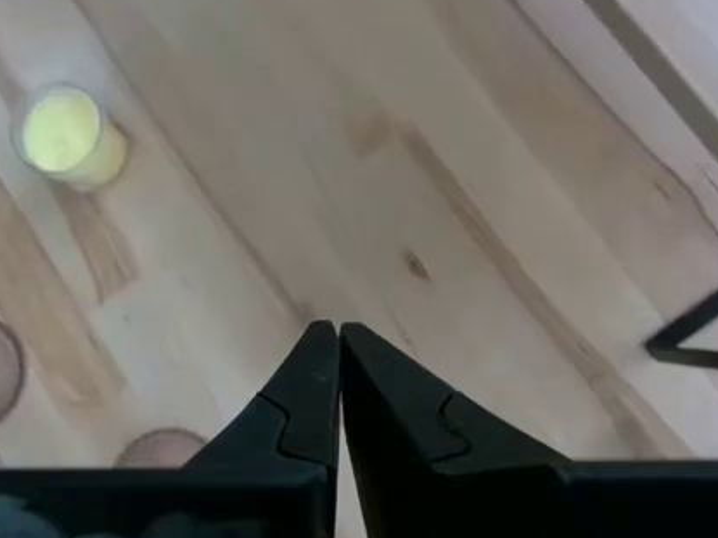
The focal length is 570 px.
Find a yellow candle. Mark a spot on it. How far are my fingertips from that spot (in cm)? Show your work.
Where the fingertips would meet: at (349, 352), depth ≈ 10.9 cm
Yellow candle: at (73, 146), depth ≈ 30.0 cm
Forward = object depth − fingertip depth = 30.0 − 10.9 = 19.1 cm
Right of the fingertips ≈ -12.8 cm
Down from the fingertips ≈ -7.7 cm
Total distance = √(forward² + right² + down²) = √(19.1² + (-12.8)² + (-7.7)²) = 24.2 cm
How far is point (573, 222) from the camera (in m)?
0.314
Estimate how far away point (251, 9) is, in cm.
34.2
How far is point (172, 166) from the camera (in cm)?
33.5
